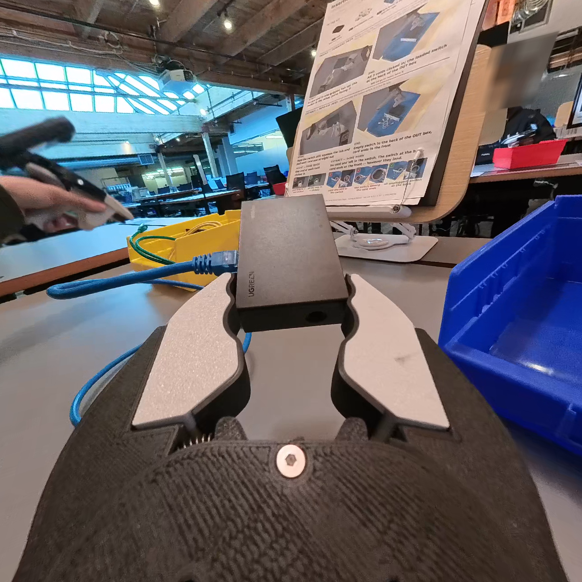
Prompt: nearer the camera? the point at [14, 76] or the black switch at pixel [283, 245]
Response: The black switch at pixel [283, 245]

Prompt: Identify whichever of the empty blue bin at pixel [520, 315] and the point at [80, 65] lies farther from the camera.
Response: The point at [80, 65]

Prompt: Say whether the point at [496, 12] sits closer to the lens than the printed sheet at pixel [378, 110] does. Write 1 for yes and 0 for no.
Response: 0

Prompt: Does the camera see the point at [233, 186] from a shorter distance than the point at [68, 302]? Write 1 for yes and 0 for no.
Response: 0

